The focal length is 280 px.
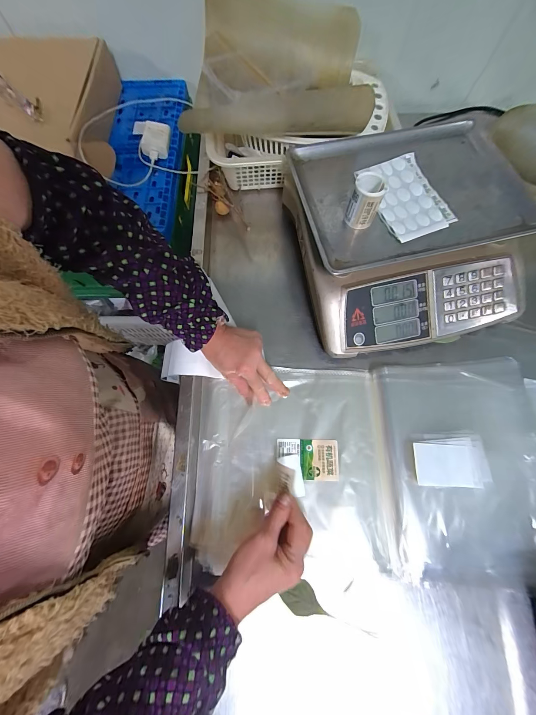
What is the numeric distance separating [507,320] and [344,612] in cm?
49.3

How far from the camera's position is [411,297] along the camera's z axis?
42.6 cm

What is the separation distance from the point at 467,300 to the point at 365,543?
1.282 ft

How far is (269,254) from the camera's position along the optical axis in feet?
1.734

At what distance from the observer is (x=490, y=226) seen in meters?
0.407

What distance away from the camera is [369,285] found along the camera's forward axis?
16.32 inches

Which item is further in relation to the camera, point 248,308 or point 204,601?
point 248,308

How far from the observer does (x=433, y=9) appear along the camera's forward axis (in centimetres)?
46.0

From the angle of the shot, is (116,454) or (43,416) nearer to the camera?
(43,416)

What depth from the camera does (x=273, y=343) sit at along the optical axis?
0.476 m

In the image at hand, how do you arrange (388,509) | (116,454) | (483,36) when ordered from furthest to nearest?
1. (483,36)
2. (388,509)
3. (116,454)

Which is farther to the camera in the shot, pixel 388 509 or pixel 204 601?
pixel 388 509

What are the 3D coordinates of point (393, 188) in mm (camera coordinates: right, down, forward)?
(200, -269, 426)

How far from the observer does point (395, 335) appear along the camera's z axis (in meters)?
0.436

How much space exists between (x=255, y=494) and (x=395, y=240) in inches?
16.42

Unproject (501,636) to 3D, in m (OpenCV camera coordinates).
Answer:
(0.297, 0.351, 0.366)

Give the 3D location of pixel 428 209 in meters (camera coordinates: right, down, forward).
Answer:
(0.246, -0.228, 0.413)

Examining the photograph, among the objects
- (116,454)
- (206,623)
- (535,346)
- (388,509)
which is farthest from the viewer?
(535,346)

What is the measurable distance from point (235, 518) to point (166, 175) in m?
0.587

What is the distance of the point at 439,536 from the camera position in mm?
382

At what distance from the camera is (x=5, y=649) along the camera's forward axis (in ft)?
0.533

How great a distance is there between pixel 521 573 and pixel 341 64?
0.889 m

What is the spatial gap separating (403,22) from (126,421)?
0.819m
